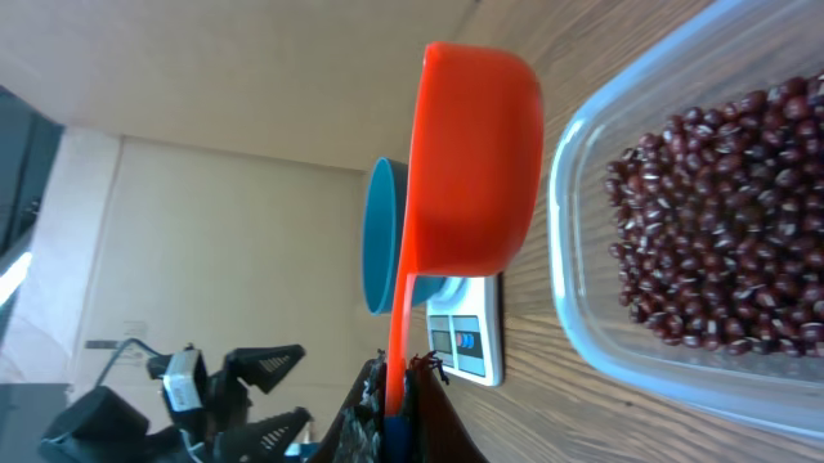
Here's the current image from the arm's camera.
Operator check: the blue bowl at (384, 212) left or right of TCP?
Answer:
left
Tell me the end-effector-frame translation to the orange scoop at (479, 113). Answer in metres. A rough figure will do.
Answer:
right 0.02 m, up 0.06 m and forward 0.03 m
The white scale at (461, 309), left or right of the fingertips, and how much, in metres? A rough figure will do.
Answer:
right 0.05 m
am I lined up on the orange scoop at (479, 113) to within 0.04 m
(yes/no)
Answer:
no
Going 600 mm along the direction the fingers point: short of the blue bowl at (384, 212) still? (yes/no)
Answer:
no
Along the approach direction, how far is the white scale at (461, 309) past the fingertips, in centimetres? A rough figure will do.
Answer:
27 cm
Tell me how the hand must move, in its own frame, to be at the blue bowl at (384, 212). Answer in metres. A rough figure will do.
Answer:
left 0.03 m, down 0.13 m and forward 0.41 m
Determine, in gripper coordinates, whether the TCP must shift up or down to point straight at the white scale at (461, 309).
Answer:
down
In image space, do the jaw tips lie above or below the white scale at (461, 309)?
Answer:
below
